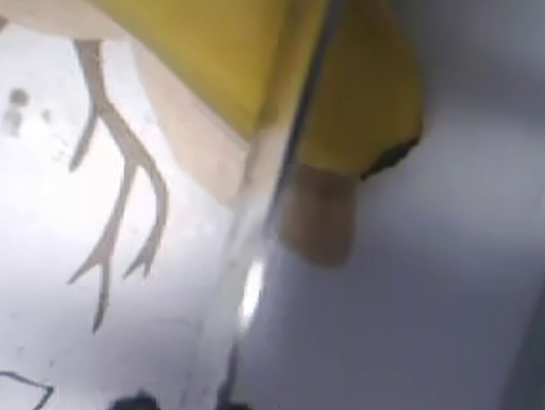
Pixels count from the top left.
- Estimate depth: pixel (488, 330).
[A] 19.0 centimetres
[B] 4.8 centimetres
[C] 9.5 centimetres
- [A]
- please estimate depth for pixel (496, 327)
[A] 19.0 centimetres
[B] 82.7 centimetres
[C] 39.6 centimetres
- [A]
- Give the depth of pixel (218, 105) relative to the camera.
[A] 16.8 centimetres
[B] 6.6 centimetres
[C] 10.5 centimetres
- [A]
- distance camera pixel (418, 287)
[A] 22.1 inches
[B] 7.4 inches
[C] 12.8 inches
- [B]
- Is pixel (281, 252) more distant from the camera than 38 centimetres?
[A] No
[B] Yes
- [A]
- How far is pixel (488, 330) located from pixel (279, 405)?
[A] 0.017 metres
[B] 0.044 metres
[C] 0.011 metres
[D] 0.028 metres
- [B]
